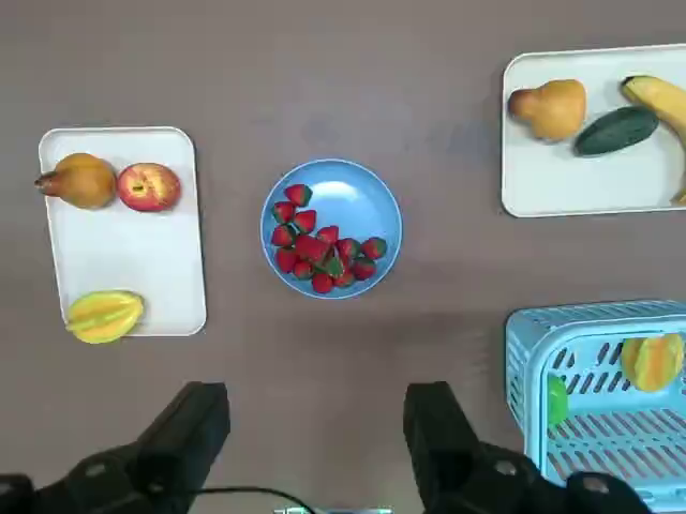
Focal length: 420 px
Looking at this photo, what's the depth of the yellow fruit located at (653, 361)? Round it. 58 centimetres
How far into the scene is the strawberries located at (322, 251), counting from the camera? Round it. 56 centimetres
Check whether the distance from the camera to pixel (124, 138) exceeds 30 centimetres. Yes
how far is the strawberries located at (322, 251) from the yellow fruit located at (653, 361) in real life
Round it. 49 centimetres
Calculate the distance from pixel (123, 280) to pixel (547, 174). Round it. 64 centimetres
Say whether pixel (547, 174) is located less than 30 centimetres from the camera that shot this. No
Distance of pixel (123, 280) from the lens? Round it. 62 centimetres
